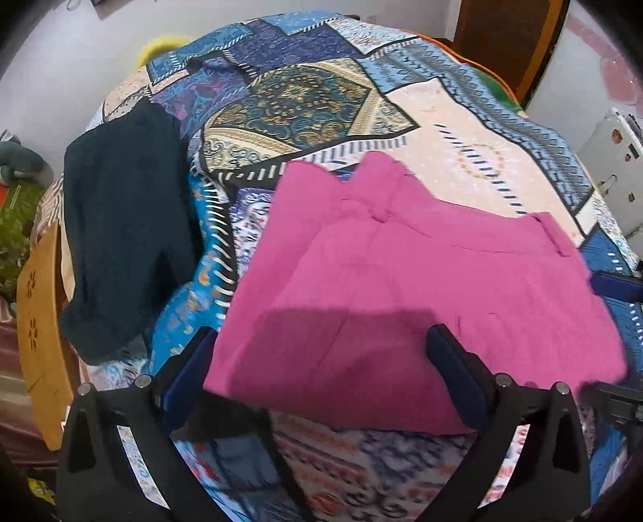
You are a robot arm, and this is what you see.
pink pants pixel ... (418, 289)
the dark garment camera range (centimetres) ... 17.6
